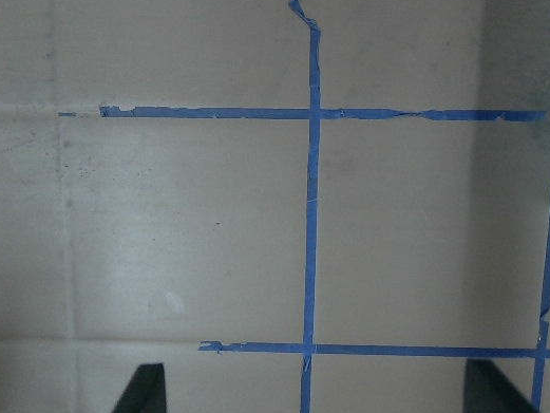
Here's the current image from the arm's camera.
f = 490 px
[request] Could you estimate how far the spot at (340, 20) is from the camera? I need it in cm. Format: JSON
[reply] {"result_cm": 45.2}
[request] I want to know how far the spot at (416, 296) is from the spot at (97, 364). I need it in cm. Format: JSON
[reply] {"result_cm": 34.1}
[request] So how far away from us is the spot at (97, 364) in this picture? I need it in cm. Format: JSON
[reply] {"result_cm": 52.3}
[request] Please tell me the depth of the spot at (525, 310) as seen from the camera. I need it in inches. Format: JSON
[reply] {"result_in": 19.5}
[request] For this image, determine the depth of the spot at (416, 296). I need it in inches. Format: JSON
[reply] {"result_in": 19.5}
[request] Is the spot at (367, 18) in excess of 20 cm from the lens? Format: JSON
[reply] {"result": true}
